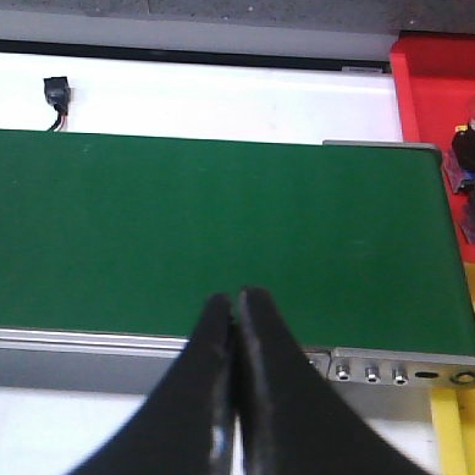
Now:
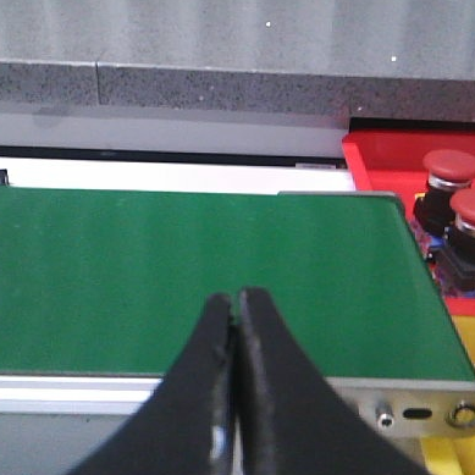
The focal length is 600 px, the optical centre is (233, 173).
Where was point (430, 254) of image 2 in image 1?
[462, 185]
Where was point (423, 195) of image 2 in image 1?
[463, 130]
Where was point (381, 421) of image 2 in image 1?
[396, 381]
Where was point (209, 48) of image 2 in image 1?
out of view
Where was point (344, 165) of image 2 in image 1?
[391, 73]
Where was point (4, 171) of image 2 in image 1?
[64, 78]
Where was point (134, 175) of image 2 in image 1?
[185, 79]
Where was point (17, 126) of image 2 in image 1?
[71, 26]
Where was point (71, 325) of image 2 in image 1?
[147, 287]
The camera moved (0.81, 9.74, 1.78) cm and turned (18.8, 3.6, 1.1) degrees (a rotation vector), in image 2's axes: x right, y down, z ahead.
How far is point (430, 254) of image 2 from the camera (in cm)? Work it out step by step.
Match in image 1: (462, 185)
Lens distortion: small
Without the rotation = (462, 185) rotated by (-18.8, -3.6, -1.1) degrees = (434, 384)
Parallax in y = 384 - 254 = 130 px
Pixels from centre = 384 - 173 = 211 px
Depth = (focal length * move down - pixels from centre * move ahead) / parallax = (600 * 9.74 - 211 * 1.78) / 130 = (5844 - 375.58) / 130 = 5468.42 / 130 = 42.1 cm
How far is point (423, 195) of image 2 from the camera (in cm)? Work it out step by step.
Match in image 1: (463, 130)
Lens distortion: small
Without the rotation = (463, 130) rotated by (-18.8, -3.6, -1.1) degrees = (428, 325)
Parallax in y = 325 - 195 = 130 px
Pixels from centre = 325 - 173 = 152 px
Depth = (focal length * move down - pixels from centre * move ahead) / parallax = (600 * 9.74 - 152 * 1.78) / 130 = (5844 - 270.56) / 130 = 5573.44 / 130 = 42.9 cm
